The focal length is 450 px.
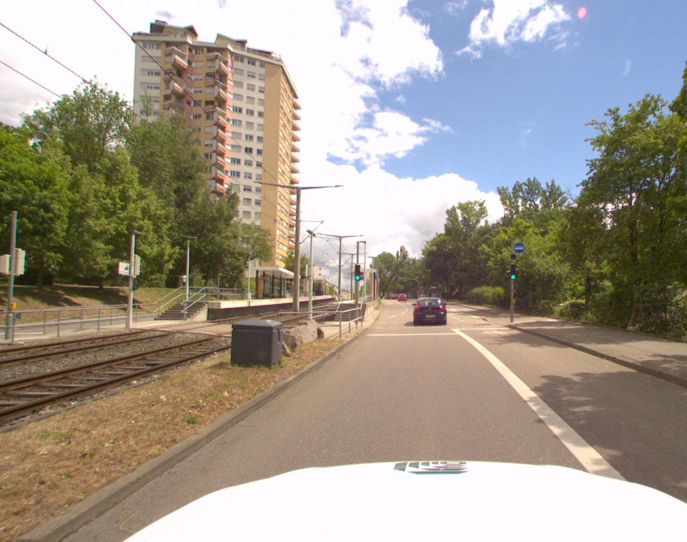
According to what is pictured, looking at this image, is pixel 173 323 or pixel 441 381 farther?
pixel 173 323

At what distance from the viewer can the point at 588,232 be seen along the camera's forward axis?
16491mm

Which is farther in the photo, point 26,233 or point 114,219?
point 114,219

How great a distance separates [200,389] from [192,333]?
11.4m

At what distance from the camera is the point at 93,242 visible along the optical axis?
32.5 meters

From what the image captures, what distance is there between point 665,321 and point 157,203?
3607 cm

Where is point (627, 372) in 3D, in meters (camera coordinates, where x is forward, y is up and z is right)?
(7.51, -1.88, 5.35)

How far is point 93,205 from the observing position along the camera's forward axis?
30549mm

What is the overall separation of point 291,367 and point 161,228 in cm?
3207

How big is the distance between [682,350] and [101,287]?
37.7m

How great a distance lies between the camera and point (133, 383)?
815 cm

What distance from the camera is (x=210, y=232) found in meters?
58.0

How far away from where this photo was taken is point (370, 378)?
810 centimetres

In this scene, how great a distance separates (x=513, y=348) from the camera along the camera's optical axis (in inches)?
459

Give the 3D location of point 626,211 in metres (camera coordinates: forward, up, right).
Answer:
(13.36, 1.98, 9.35)

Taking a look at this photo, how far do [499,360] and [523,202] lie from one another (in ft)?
224

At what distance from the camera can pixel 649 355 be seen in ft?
28.2

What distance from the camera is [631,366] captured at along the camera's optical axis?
798 cm

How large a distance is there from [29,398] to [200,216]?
5541 cm

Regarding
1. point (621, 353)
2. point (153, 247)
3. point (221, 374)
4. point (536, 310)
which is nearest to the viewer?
point (221, 374)

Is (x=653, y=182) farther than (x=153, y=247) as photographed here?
No

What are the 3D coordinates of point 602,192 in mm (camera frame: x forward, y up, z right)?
(14412, 2774, 9118)

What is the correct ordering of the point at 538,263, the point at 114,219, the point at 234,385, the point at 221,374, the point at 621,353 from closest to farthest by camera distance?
1. the point at 234,385
2. the point at 221,374
3. the point at 621,353
4. the point at 538,263
5. the point at 114,219
